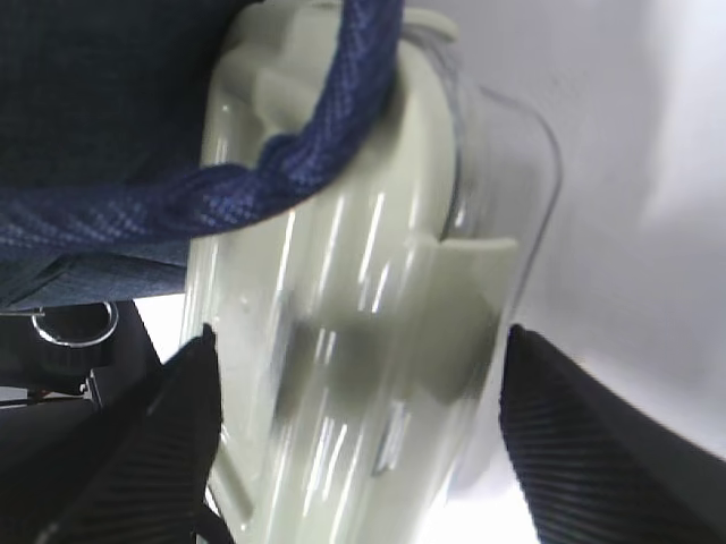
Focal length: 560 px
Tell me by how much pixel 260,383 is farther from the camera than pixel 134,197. 1.8 inches
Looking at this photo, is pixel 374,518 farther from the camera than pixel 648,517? Yep
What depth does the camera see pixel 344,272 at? 3.9 inches
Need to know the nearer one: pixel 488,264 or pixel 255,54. Pixel 488,264
